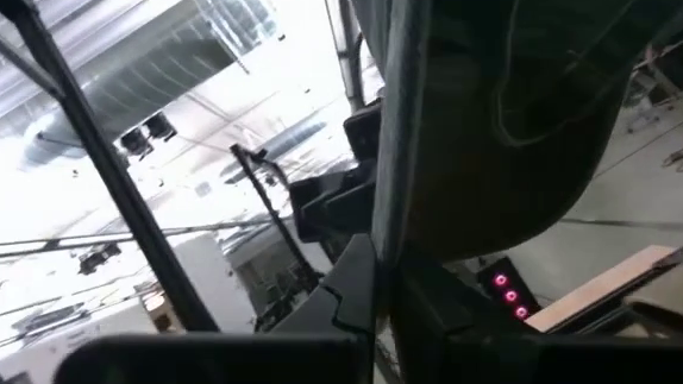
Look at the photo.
> Need depth of the point at x=236, y=203 from the camera. Report lengths in m. Digits only.
4.0
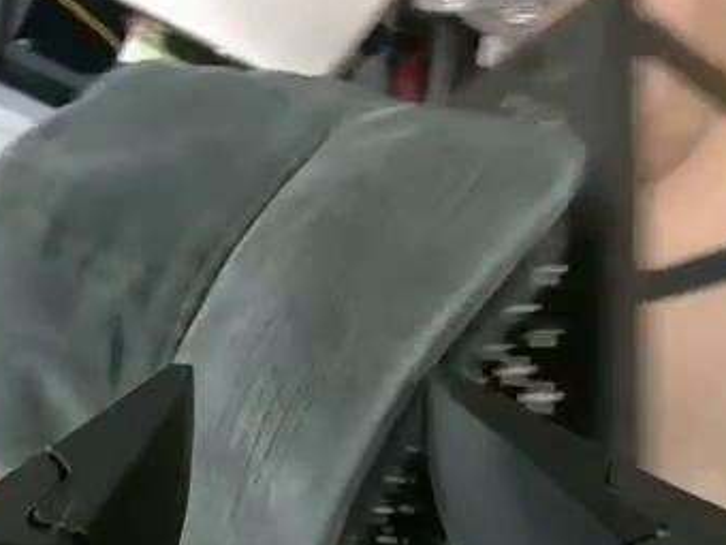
> Need depth of the point at x=282, y=52 from the camera. Report lengths in m. Digits only.
0.3
